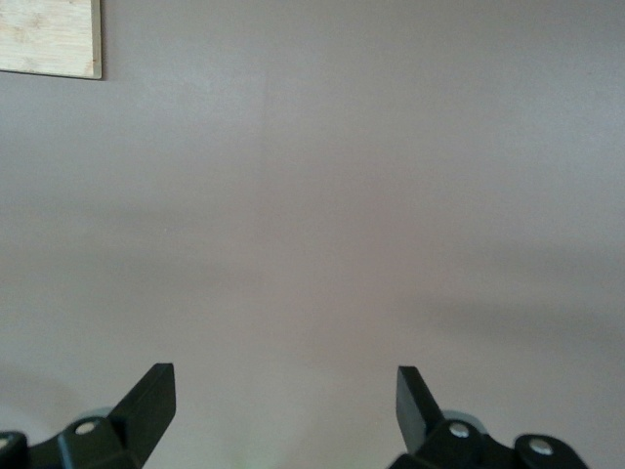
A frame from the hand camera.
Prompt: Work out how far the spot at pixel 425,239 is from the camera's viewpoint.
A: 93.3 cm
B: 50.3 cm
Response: B: 50.3 cm

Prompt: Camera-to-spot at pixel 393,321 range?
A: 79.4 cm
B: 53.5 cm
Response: B: 53.5 cm

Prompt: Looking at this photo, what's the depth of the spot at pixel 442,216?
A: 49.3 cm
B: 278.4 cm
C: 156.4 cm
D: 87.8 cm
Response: A: 49.3 cm

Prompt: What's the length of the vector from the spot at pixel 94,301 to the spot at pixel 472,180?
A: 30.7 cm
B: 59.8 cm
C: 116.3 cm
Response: B: 59.8 cm

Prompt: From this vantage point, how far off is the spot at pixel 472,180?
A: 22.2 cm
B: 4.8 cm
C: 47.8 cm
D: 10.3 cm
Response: C: 47.8 cm

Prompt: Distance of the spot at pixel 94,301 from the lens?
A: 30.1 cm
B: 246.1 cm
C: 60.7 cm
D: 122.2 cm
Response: C: 60.7 cm

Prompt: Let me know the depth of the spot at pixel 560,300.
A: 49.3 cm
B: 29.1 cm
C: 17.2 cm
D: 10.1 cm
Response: A: 49.3 cm

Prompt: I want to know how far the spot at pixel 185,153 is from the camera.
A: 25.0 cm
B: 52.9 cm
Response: B: 52.9 cm

